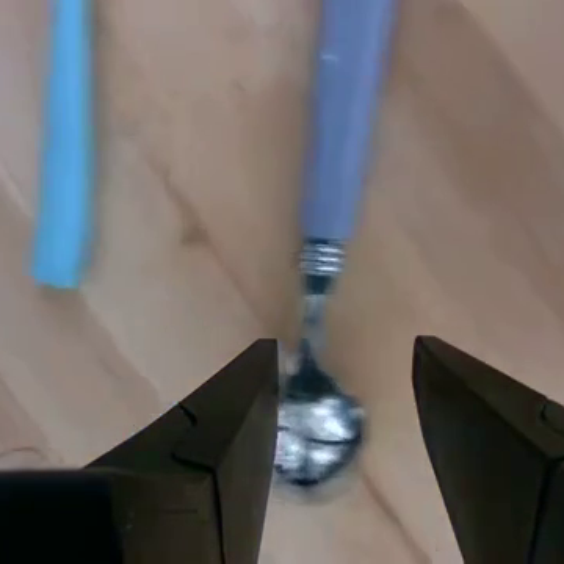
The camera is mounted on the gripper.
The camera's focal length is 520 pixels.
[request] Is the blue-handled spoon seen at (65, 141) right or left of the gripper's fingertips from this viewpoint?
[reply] Left.
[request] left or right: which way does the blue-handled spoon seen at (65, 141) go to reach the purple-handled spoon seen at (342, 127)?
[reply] Right.
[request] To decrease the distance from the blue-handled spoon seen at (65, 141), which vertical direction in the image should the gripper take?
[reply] Up.
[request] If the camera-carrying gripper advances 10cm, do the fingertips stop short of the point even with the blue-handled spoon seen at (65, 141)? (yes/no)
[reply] No.
